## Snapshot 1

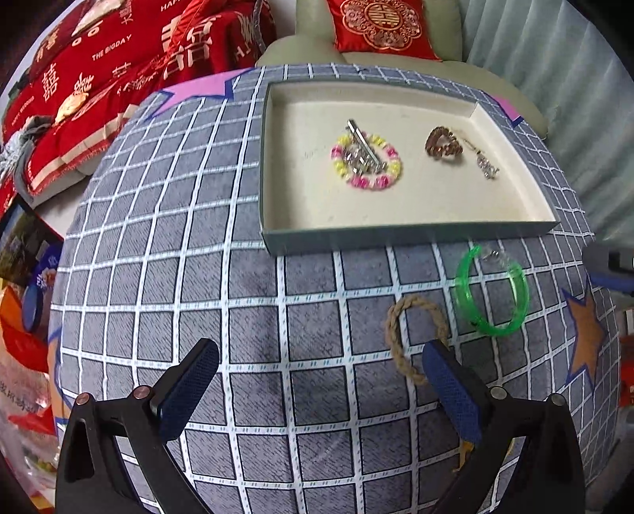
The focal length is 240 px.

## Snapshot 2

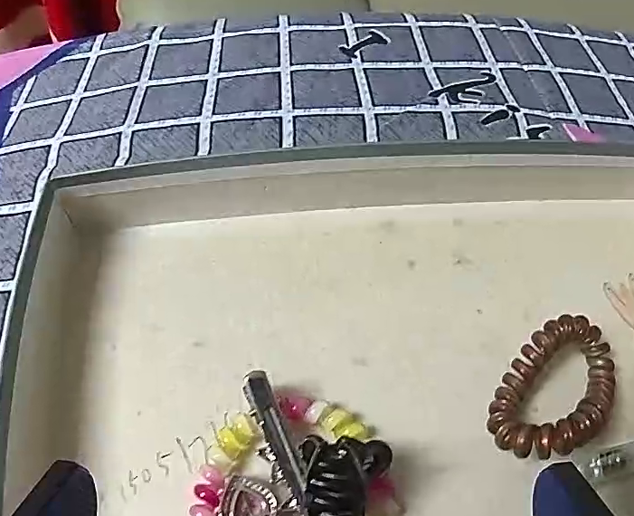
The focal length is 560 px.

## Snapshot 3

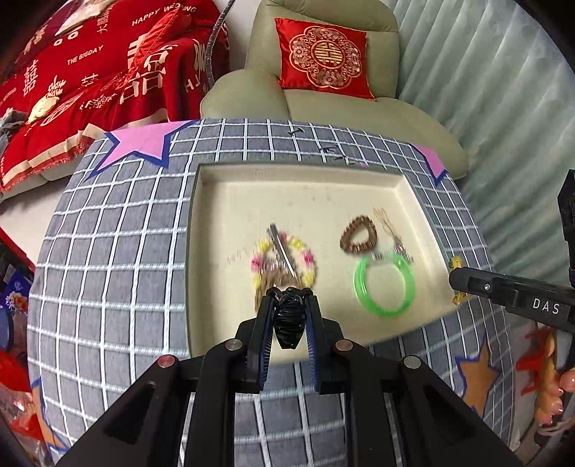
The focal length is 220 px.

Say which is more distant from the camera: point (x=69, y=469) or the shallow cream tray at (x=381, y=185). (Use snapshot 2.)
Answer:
the shallow cream tray at (x=381, y=185)
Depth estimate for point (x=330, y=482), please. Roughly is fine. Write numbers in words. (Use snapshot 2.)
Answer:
six inches
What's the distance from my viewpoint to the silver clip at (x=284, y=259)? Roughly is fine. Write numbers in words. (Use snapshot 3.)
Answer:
eight inches
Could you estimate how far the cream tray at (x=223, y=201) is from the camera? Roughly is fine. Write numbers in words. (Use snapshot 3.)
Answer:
ten inches
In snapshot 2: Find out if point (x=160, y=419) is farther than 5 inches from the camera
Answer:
yes
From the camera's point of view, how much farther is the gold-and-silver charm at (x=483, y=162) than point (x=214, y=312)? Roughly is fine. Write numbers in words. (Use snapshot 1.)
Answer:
two inches
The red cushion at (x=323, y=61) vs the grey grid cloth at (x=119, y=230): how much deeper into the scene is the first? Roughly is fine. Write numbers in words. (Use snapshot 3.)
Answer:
seventeen inches
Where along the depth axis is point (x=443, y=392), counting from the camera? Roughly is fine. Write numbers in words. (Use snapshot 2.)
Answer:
seven inches
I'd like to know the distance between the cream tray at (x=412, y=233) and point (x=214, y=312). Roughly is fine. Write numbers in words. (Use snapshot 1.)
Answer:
six inches
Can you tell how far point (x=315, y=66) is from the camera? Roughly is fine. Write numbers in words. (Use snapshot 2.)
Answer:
twelve inches
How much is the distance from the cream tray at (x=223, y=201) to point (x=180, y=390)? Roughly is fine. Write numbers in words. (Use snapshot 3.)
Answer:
eight inches
